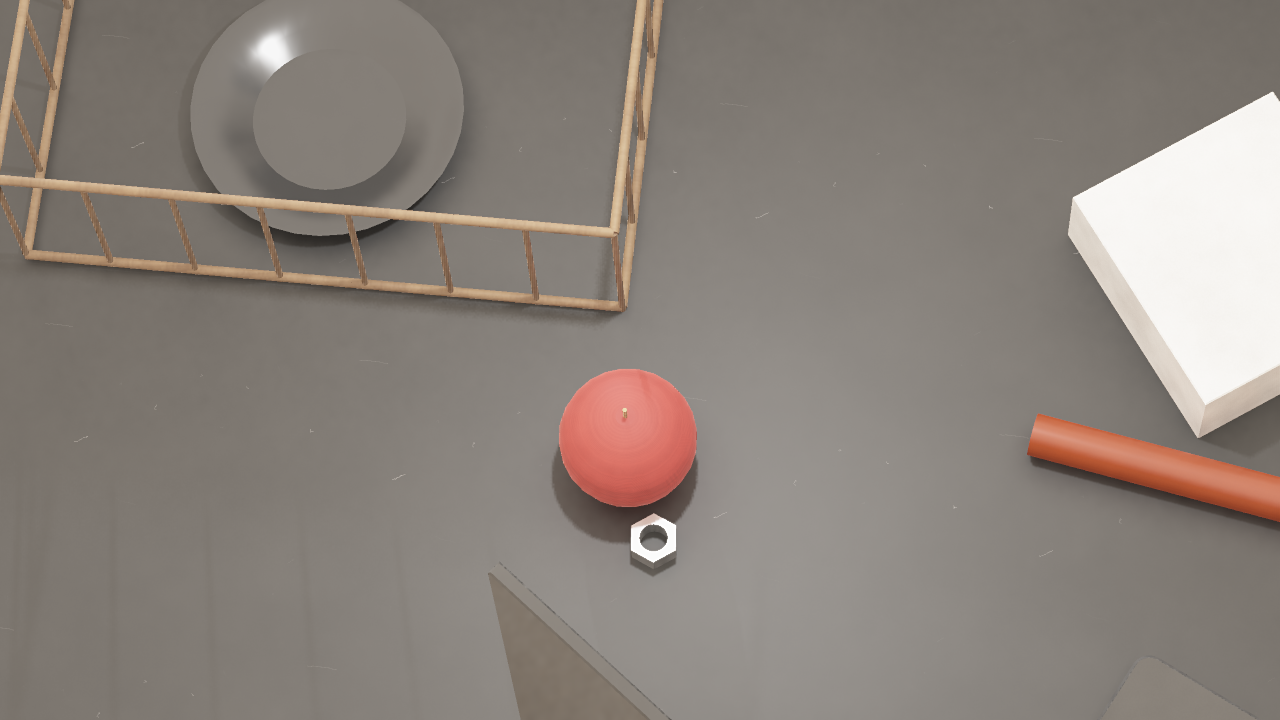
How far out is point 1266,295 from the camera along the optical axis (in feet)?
8.457

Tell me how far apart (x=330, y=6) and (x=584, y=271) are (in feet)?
0.748

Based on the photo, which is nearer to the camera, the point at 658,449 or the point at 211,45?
the point at 658,449

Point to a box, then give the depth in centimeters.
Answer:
(1197, 261), 258.7 centimeters

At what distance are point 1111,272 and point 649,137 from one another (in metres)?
0.292

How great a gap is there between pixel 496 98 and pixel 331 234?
13.5cm

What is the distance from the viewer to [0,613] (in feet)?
8.529

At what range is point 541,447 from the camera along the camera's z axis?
2623 mm

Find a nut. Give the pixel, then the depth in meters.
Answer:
(649, 527), 2.594 meters

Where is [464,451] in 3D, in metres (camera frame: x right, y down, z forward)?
(-0.102, 0.053, 2.624)

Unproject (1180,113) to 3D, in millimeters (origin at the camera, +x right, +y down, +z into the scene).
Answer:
(322, -147, 2683)

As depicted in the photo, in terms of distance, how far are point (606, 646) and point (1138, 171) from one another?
16.25 inches

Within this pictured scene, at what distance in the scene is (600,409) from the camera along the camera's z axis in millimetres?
2554

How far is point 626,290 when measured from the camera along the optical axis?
2.649m

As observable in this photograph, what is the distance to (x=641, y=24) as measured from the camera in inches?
101.76

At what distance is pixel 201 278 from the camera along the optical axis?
2.669 m

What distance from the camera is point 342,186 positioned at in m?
2.682
